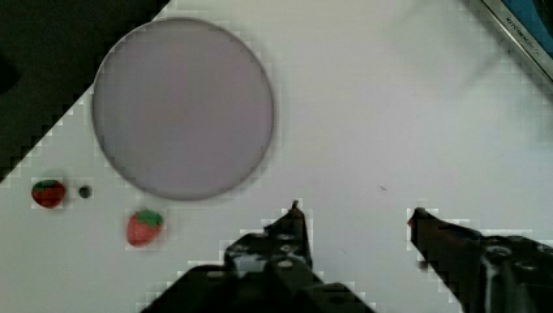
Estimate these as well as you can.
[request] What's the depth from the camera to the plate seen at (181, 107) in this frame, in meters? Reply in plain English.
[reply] The plate seen at (181, 107) has a depth from the camera of 0.530 metres.
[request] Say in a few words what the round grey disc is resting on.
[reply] a white surface
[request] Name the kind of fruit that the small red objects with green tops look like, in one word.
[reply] strawberry
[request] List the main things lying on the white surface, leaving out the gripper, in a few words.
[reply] round grey plate, two strawberries, small dark round object
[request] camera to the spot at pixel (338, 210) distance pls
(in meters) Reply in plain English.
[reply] The camera is separated from the spot at pixel (338, 210) by 0.555 metres.
